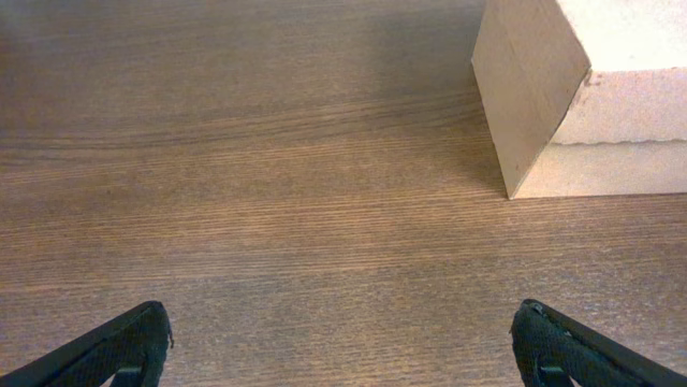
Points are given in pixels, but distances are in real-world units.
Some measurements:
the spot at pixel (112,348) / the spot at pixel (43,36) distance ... 42.8 cm
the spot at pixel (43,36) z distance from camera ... 35.3 cm
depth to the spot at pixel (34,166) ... 26.1 cm
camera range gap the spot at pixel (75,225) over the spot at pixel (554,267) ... 3.9 cm
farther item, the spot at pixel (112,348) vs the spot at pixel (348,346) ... the spot at pixel (348,346)
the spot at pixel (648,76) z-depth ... 12.9 cm
